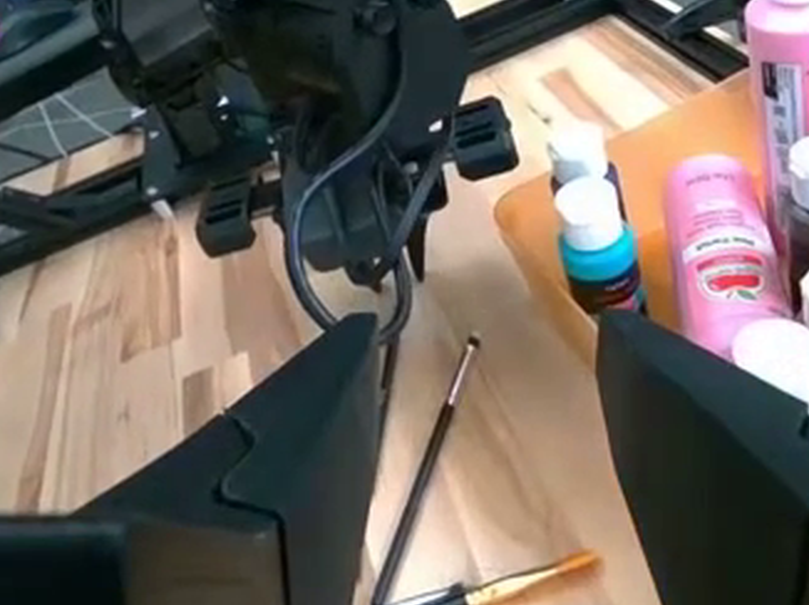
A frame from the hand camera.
Input: Ignoring left-right and up-down, how far ahead of the fingers along the gripper's axis is the pink paint bottle near column 720, row 246?
Output: 24.5 cm
Input: The pink paint bottle near column 720, row 246: left or right of the hand?
Output: right
